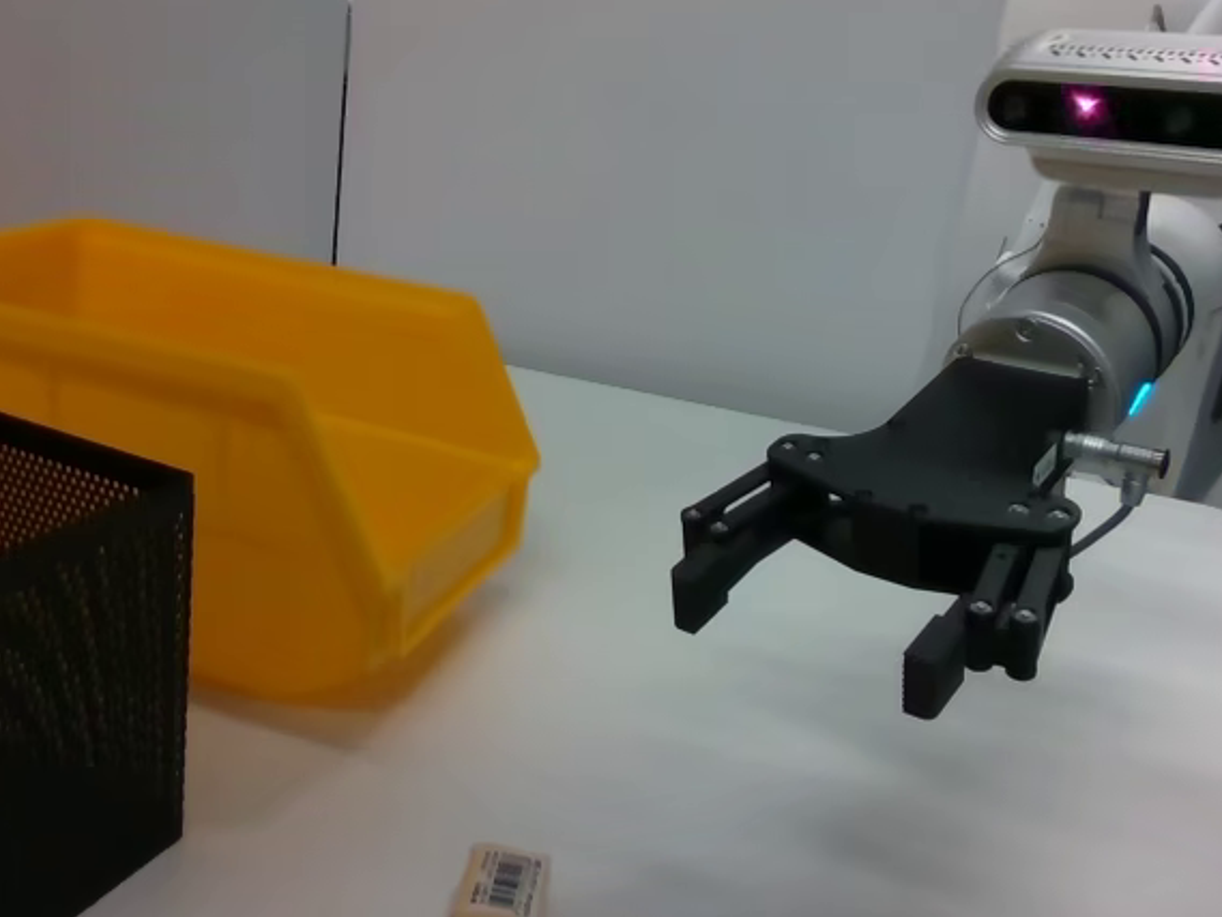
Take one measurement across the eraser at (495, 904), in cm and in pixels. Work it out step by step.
True span ≈ 2.3 cm
Endpoints: (456, 898), (543, 913)
Span in the image = √((543 - 456)² + (913 - 898)²) = 88 px
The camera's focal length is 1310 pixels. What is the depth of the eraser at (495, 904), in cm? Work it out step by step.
Distance = focal length · true span / span in the image = 1310 · 2.3 / 88 = 34.2 cm
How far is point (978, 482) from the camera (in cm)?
34.7
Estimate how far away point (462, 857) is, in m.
0.38
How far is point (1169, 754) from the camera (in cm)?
49.0
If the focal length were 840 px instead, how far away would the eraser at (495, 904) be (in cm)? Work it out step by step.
Distance = focal length · true span / span in the image = 840 · 2.3 / 88 = 22.0 cm
